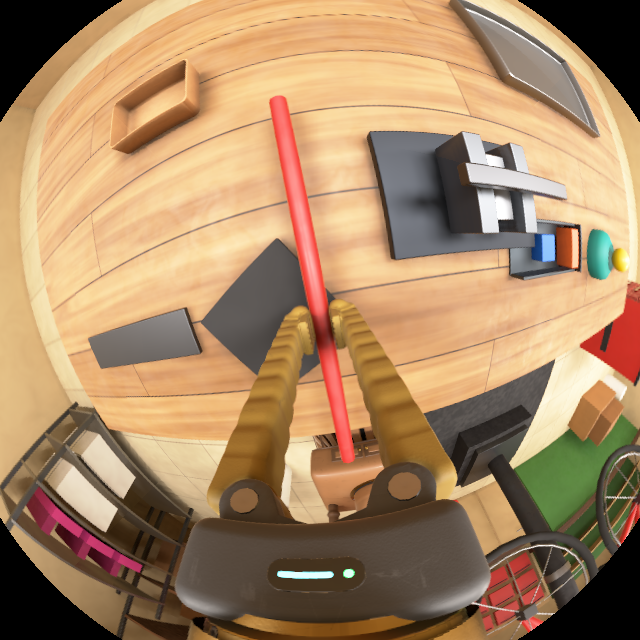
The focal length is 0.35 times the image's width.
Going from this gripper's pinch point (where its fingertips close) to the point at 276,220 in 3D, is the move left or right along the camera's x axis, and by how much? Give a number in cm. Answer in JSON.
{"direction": "left", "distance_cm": 5.3}

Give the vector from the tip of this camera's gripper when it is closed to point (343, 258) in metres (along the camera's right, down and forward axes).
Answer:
(0.026, -0.076, 0.026)

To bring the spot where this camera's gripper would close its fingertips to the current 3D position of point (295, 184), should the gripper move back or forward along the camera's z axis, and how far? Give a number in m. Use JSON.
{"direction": "back", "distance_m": 0.048}

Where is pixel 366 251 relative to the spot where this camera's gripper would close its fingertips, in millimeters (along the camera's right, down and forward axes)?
(53, -84, 23)

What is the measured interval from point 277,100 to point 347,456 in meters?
0.445

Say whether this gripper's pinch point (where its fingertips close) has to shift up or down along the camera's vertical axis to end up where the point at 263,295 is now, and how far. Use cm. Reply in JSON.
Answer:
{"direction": "up", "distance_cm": 3.2}

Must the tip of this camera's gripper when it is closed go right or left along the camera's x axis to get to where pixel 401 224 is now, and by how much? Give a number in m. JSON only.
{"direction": "right", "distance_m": 0.090}

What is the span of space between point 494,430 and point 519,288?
5.994 ft

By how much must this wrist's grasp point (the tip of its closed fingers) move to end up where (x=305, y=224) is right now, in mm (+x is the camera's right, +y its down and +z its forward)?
(-15, -92, -36)

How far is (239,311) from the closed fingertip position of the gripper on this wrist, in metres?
0.107

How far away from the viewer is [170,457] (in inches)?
64.16

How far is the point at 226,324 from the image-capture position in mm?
273

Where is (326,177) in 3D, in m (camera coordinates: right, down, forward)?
(0.008, -0.165, 0.227)

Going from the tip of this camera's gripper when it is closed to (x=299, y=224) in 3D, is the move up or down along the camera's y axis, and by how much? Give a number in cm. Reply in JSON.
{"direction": "up", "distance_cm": 9.2}

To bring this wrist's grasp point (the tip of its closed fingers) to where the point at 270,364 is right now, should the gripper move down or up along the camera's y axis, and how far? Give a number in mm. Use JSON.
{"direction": "down", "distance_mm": 25}

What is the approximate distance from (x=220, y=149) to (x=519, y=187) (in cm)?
33.6

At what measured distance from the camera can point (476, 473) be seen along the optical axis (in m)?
1.373

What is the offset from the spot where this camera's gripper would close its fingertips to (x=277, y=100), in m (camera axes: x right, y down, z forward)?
(-0.047, -0.235, -0.078)

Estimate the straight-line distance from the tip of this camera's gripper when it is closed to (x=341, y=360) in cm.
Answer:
9.2

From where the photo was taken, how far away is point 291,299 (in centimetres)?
26.3
